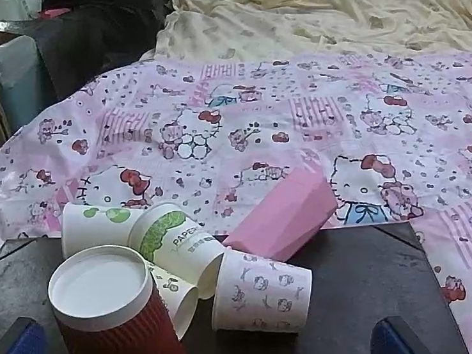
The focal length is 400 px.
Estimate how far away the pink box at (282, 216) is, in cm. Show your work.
Physical size ≈ 5.9 cm
Endpoints: (264, 198), (307, 241)
Size in the image = √((307 - 264)² + (241 - 198)²) = 61 px
Depth = focal length · physical size / size in the image = 400 · 5.9 / 61 = 38.7 cm
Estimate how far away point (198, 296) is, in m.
0.335
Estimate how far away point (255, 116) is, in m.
0.650
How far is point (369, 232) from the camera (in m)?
0.409
